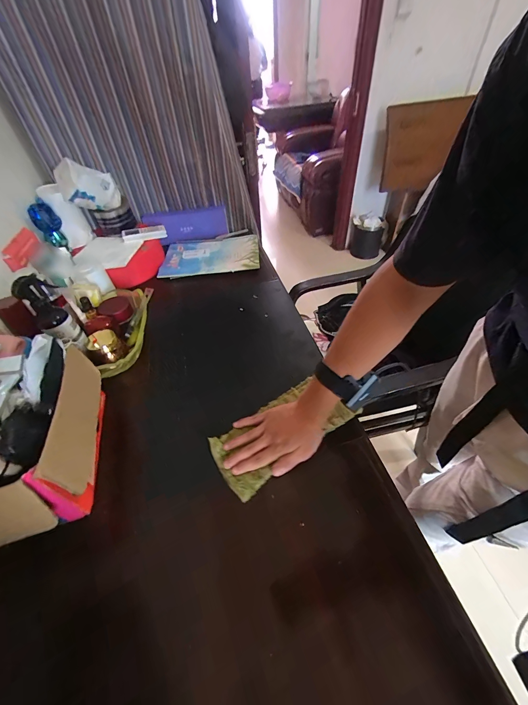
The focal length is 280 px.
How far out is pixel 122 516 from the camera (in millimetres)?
486

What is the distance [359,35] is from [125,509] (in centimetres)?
239.3

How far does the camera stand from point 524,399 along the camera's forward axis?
1.235ft

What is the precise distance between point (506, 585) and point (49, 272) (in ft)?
3.79

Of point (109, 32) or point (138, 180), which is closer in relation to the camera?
point (109, 32)

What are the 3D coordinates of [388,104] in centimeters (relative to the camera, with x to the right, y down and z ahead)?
(74.9, -148.9, 168.8)

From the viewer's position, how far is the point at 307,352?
0.73 m

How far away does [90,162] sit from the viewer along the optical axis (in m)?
0.75

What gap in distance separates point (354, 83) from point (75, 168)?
6.068 ft

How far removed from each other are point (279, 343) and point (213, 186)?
0.57m

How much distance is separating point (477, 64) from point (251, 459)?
252.7cm

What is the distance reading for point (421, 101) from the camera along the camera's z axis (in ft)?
5.48

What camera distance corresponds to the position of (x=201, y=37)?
2.274ft

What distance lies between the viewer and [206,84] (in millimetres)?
754

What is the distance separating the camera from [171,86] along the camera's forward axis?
0.72m

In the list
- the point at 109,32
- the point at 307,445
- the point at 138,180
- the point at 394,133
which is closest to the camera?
the point at 307,445

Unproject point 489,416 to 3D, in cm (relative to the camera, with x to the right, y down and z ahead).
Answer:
(34.5, 9.8, 42.9)

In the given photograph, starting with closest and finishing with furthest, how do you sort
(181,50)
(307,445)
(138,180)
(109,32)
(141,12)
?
1. (307,445)
2. (109,32)
3. (141,12)
4. (181,50)
5. (138,180)

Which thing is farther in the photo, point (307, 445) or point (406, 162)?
point (406, 162)

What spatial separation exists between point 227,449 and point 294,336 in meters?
0.38

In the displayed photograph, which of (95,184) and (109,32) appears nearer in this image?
(109,32)

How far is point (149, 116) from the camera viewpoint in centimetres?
79.4

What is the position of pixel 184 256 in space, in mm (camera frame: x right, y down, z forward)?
(-247, -298, 872)
